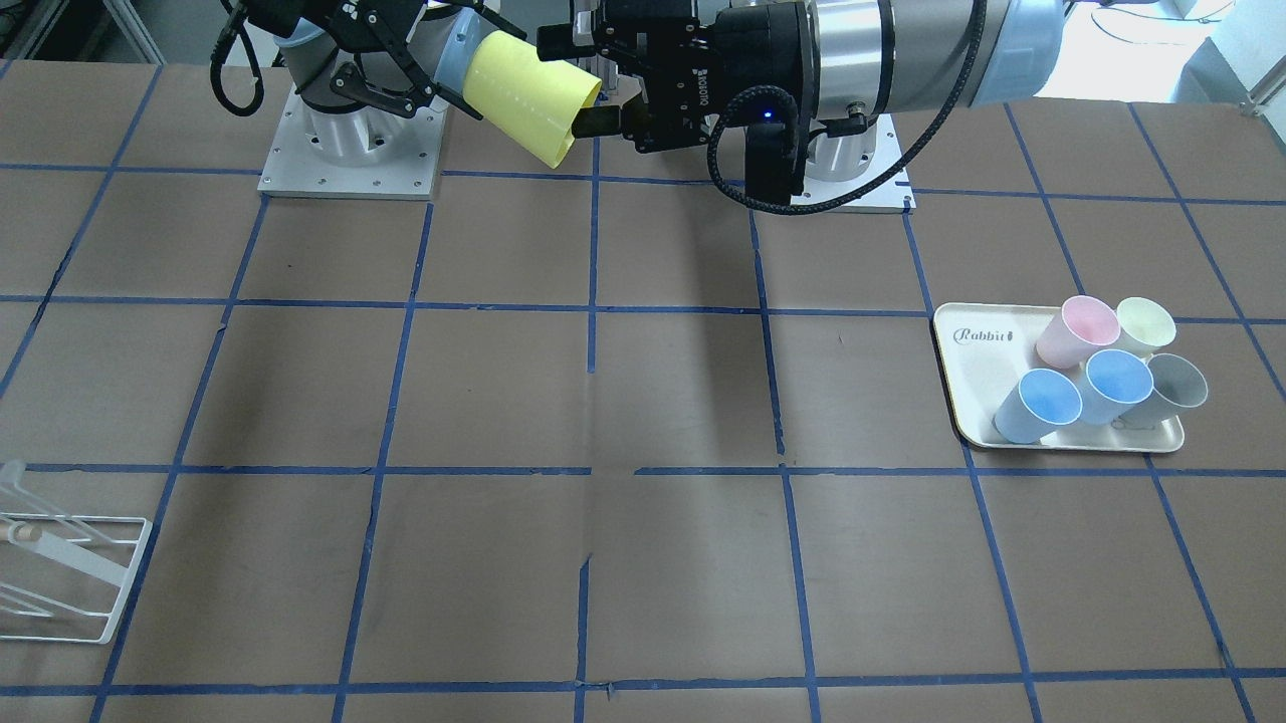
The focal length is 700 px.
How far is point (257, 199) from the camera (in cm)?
103.8
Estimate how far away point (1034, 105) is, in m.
1.223
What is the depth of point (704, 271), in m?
1.010
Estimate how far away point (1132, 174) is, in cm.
114.9
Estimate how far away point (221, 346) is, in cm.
91.4
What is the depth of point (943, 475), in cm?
87.0
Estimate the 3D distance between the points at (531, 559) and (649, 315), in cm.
36.1
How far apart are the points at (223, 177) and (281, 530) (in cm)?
58.0
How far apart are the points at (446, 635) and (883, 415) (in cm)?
59.0
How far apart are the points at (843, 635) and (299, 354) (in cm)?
74.9
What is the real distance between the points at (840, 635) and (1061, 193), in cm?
80.8
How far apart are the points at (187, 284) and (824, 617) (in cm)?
92.9
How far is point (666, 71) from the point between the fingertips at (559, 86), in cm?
8.6
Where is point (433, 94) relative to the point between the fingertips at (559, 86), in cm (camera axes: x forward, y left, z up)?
2.2, 9.6, 0.3
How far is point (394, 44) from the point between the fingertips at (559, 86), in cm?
11.7
